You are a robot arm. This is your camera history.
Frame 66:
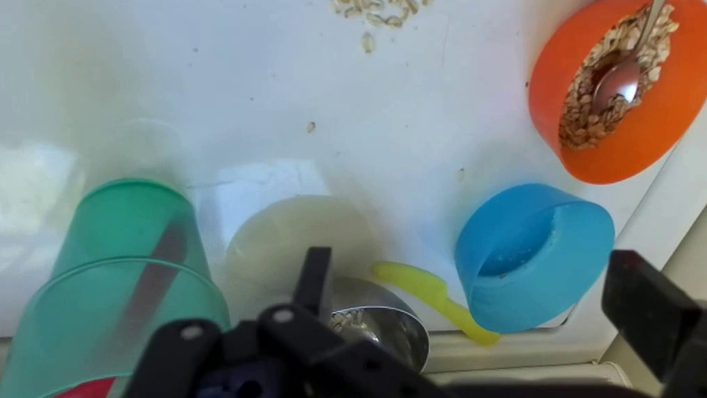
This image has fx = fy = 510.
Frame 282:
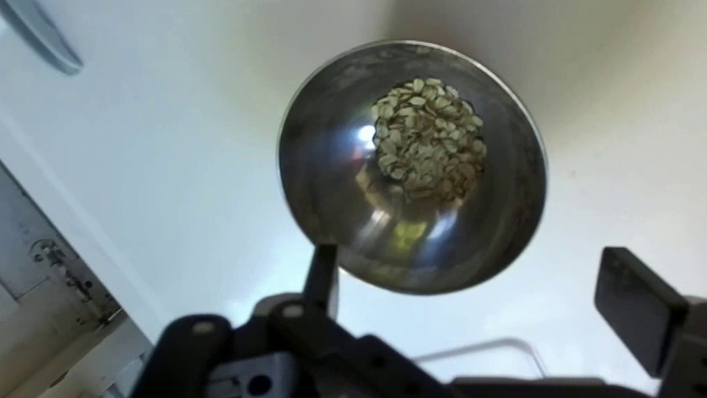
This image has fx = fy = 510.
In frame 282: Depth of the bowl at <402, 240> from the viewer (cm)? 25.6 cm
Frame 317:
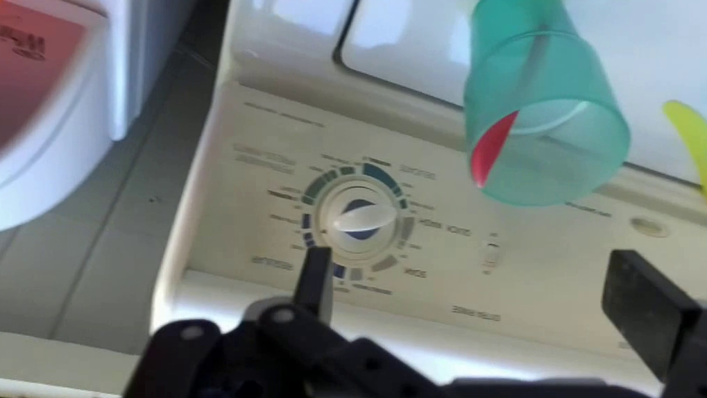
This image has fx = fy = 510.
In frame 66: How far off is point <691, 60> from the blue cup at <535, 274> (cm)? 18.8 cm
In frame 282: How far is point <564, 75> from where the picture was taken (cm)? 23.5 cm
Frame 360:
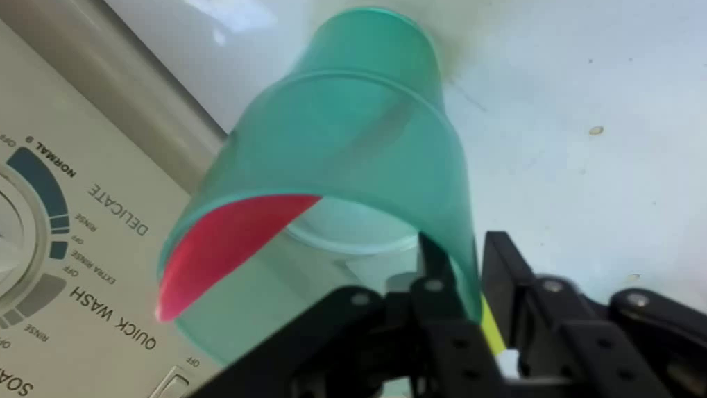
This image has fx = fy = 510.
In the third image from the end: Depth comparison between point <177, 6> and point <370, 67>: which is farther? point <177, 6>
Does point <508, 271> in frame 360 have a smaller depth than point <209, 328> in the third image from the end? no
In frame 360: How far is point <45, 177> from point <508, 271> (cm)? 19.7 cm
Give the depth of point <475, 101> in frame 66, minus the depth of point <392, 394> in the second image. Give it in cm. 23.5 cm
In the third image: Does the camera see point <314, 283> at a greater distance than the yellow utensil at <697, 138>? no
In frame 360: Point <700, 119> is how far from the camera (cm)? 23.6 cm
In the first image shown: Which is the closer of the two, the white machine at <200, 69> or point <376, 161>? the white machine at <200, 69>
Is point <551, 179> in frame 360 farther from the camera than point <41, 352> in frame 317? no
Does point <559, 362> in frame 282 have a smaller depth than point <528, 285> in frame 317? yes
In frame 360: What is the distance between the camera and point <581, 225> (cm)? 28.3 cm
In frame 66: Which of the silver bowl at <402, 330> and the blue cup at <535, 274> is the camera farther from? the blue cup
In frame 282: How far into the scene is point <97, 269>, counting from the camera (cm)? 42.2 cm
